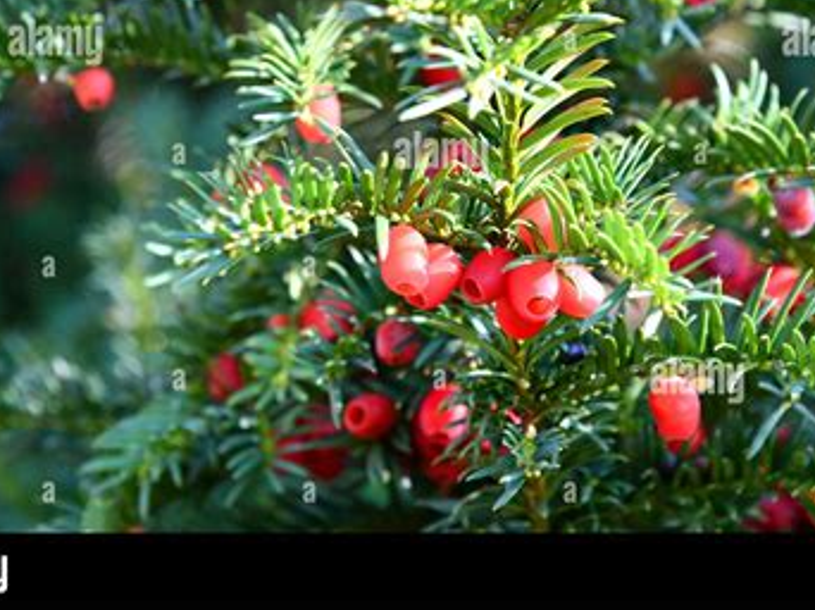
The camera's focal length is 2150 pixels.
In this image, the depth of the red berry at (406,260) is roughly 372 millimetres.
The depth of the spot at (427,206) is 380 millimetres.
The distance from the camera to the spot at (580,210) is 378 millimetres.
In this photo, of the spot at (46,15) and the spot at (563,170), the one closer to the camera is the spot at (563,170).
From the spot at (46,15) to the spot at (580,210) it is 144 millimetres.
